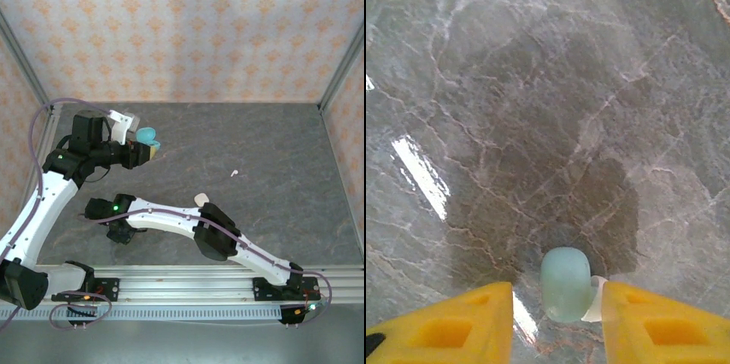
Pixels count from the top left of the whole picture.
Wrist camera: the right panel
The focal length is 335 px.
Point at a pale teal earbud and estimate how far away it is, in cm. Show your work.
Pixel: (565, 282)
Endpoints: (573, 248), (573, 321)
Span in pixels = 321 − 248 = 73 px
Physical span ≈ 2.1 cm
Depth = focal length × physical span / span in pixels = 335 × 2.1 / 73 = 9.6 cm
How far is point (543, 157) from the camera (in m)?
0.092
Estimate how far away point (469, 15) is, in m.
0.082
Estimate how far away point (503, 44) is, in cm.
8.4
